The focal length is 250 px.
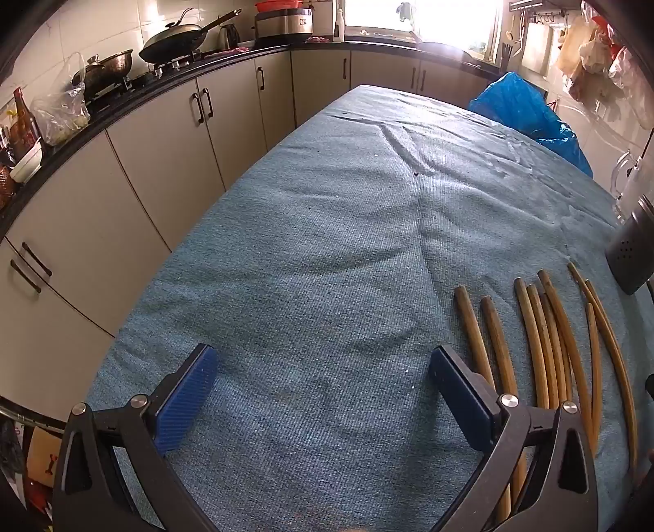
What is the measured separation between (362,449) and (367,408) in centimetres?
1.9

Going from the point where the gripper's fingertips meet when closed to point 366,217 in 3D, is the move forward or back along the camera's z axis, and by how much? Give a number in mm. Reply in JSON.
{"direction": "forward", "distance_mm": 35}

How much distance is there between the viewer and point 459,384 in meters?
0.08

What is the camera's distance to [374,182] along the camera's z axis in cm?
18.9

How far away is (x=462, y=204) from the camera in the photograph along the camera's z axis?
0.18 m

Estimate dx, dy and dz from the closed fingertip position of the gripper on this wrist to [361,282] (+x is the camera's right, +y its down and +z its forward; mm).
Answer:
(20, -30, 5)

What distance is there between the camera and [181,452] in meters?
0.08

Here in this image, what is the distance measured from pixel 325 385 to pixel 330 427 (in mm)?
19

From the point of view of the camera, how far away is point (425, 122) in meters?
0.29

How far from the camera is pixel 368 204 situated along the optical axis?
173 millimetres

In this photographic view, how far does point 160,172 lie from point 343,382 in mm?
878

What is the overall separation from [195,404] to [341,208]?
0.478ft

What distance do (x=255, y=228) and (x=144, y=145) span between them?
0.74 metres

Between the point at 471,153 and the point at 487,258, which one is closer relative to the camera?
the point at 487,258

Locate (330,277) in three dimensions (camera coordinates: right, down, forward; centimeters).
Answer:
(0.3, 0.2, 13.7)

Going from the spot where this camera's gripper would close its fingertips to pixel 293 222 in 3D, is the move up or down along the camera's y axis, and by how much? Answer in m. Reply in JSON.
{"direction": "up", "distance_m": 0.068}

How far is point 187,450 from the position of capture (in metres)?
0.08

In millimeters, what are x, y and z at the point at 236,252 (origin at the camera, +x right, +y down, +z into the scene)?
(-53, -13, 144)

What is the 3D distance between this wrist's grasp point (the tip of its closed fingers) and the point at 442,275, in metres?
0.08

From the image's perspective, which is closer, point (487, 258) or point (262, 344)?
point (262, 344)

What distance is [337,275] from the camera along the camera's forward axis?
13.8 centimetres

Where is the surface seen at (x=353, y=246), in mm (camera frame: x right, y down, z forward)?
(17, -17, 150)

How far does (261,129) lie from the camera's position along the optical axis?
3.723 feet

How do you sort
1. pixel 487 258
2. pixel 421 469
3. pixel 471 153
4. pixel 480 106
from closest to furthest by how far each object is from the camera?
pixel 421 469 → pixel 487 258 → pixel 471 153 → pixel 480 106

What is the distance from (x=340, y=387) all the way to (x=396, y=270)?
73mm

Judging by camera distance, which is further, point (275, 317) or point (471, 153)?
point (471, 153)

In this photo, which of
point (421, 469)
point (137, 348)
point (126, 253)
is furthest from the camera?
point (126, 253)
